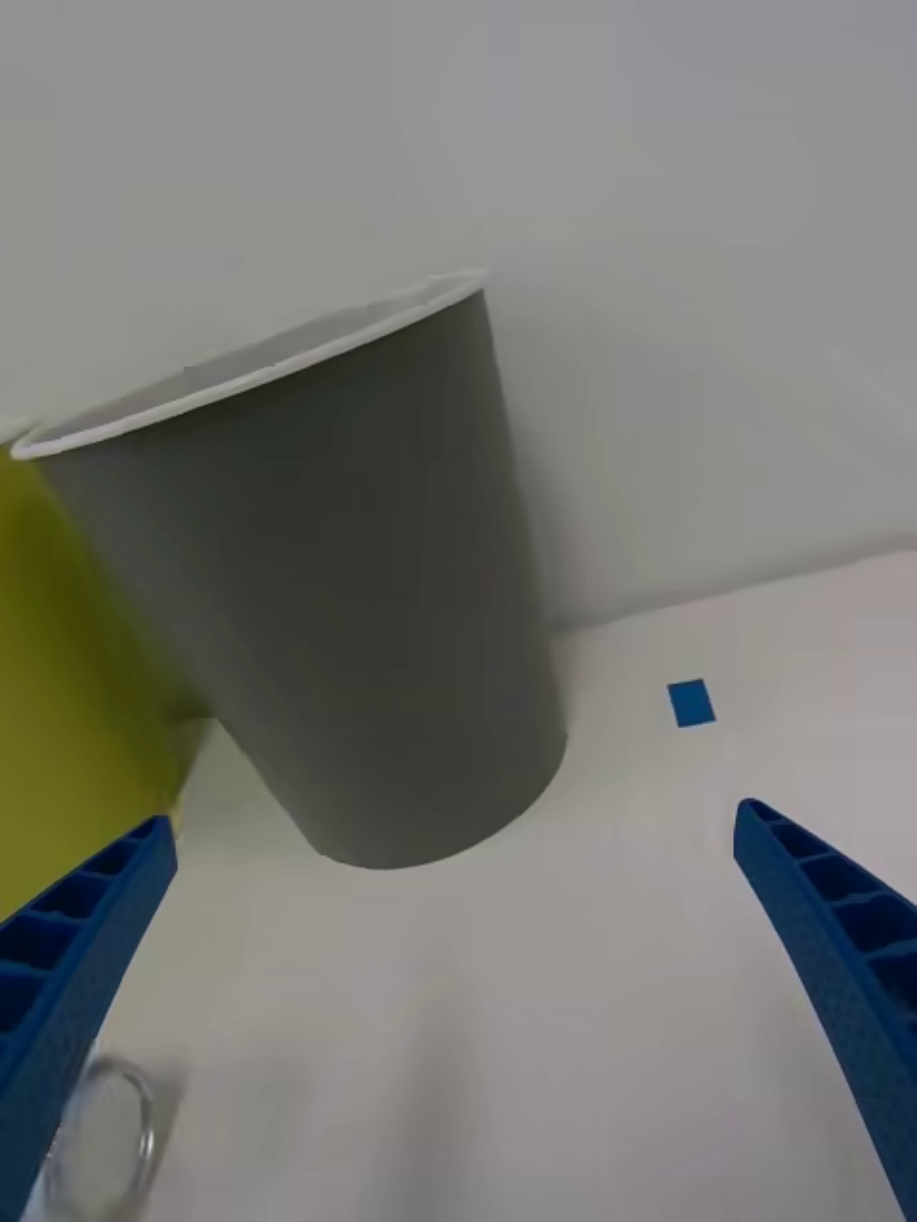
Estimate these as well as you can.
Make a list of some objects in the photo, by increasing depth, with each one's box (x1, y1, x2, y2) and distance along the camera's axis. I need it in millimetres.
1. clear glass object: [44, 1056, 155, 1222], 242 mm
2. gray cup: [13, 273, 565, 867], 265 mm
3. blue square sticker: [669, 680, 716, 727], 397 mm

